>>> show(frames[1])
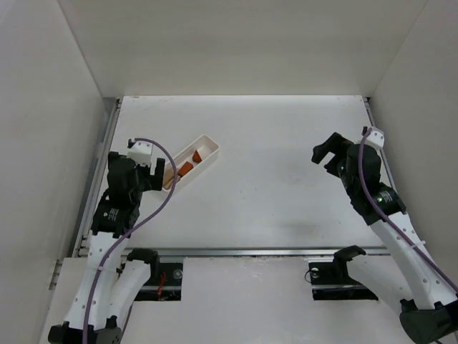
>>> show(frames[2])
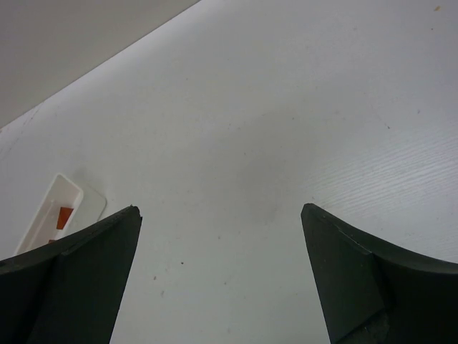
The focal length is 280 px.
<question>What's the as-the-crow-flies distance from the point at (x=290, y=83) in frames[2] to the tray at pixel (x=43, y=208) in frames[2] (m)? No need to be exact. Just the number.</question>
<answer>0.51</answer>
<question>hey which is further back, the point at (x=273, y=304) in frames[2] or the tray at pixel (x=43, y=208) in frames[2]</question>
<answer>tray at pixel (x=43, y=208) in frames[2]</answer>
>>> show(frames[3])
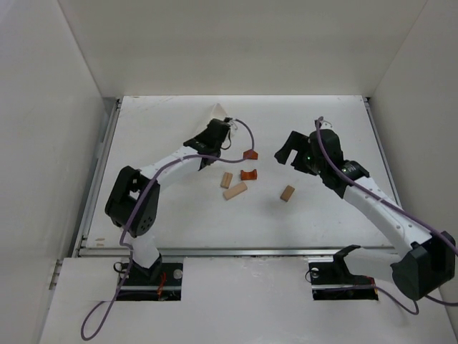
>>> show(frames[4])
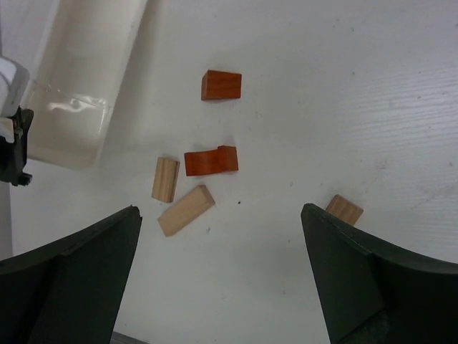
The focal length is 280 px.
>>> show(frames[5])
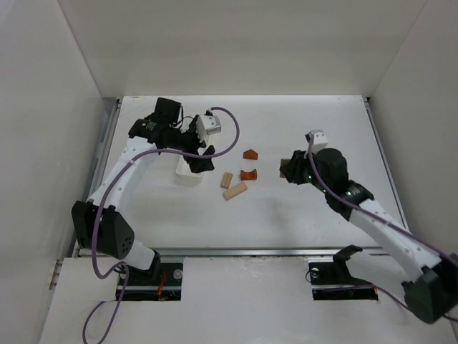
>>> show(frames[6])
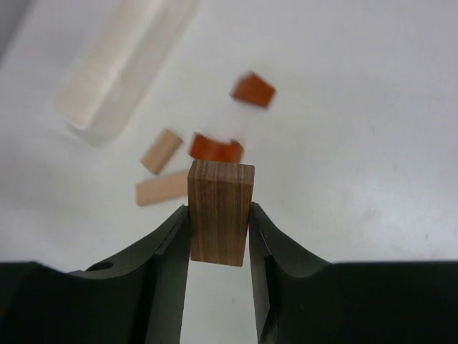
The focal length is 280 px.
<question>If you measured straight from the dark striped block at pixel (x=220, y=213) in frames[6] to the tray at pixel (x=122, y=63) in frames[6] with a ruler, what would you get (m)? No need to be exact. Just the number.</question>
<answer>0.33</answer>
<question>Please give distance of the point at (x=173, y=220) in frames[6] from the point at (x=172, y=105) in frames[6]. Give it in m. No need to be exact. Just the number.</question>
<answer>0.30</answer>
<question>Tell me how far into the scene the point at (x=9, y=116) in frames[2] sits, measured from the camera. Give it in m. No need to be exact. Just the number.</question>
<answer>0.73</answer>
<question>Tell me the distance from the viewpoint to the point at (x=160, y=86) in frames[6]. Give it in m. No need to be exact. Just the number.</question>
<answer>0.40</answer>
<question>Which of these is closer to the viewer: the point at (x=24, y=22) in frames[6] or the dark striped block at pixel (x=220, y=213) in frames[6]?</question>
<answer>dark striped block at pixel (x=220, y=213) in frames[6]</answer>
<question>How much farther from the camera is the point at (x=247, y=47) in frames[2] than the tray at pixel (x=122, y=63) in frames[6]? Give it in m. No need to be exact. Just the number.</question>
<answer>0.09</answer>
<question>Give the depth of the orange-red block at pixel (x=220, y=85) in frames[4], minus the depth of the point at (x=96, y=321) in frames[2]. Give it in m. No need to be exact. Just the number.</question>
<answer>0.24</answer>
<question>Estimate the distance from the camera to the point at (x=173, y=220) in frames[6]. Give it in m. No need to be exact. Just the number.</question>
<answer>0.12</answer>
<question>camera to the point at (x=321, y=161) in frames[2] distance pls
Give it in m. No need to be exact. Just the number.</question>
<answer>0.38</answer>
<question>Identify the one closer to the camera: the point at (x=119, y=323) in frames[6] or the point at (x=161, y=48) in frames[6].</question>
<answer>point at (x=119, y=323) in frames[6]</answer>
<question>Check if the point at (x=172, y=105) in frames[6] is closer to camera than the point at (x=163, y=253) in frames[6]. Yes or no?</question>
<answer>no</answer>
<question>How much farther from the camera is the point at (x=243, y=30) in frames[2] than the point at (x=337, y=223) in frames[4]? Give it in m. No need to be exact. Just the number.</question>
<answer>0.38</answer>
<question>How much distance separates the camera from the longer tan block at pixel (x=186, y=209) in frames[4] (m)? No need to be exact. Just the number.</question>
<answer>0.38</answer>
